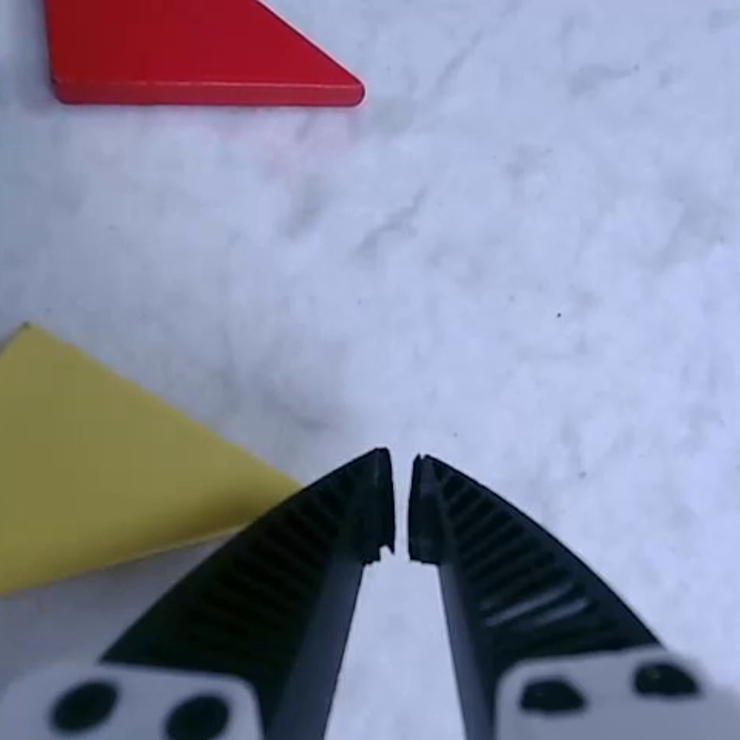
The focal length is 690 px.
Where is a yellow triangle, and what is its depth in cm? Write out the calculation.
Location: (70, 461)
Endpoints: (58, 338), (118, 562)
Apparent size = √((118 − 58)² + (562 − 338)²) = 232 px
Physical size ≈ 4.5 cm
Depth = focal length × physical size ÷ apparent size = 690 × 4.5 ÷ 232 = 13.4 cm
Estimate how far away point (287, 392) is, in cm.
15.3
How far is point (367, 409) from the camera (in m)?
0.157
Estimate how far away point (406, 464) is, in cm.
15.7
